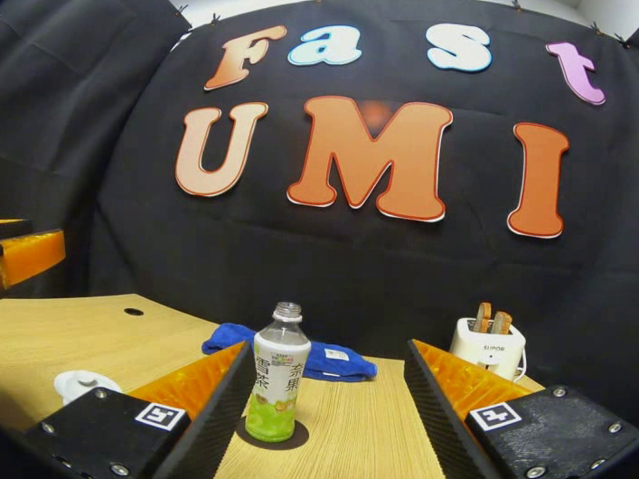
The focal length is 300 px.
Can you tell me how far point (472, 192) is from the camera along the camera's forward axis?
20.61 inches

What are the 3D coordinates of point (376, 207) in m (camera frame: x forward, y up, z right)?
(0.576, 0.073, 0.115)

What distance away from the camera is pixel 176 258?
719 mm

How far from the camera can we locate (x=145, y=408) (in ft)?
0.209

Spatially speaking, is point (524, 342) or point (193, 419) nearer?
point (193, 419)

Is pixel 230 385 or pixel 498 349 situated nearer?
pixel 230 385

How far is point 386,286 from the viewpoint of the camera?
0.572 m

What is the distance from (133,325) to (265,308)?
0.321 meters

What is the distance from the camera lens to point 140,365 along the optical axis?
14.75 inches

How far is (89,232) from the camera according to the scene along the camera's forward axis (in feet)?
2.666

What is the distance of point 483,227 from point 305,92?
0.582 meters

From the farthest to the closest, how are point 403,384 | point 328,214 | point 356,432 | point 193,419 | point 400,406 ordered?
1. point 328,214
2. point 403,384
3. point 400,406
4. point 356,432
5. point 193,419

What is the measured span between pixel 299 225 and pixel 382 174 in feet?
0.706

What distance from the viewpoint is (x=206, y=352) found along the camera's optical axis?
19.23 inches

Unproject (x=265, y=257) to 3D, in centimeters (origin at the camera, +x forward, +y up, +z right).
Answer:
(65.0, -4.6, -12.3)

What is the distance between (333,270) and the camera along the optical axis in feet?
1.978

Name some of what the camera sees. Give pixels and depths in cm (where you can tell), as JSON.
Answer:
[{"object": "dark round coaster", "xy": [296, 434], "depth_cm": 28.2}, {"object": "water bottle", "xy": [276, 385]}, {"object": "tabletop", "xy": [343, 466]}, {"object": "white teacup", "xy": [81, 385]}]

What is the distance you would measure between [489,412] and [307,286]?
0.568 metres
